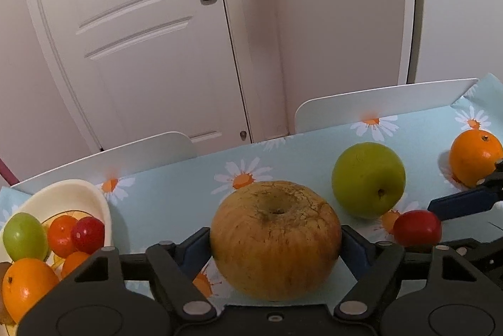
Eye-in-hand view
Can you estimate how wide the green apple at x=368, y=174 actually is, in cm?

Best guess: 5cm.

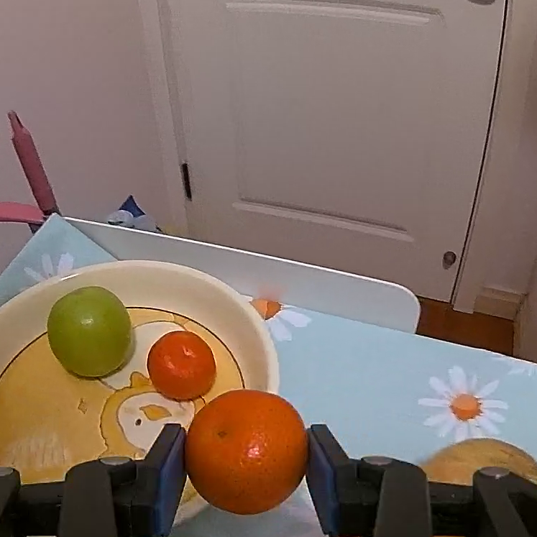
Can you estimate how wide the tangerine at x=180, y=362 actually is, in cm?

Best guess: 4cm.

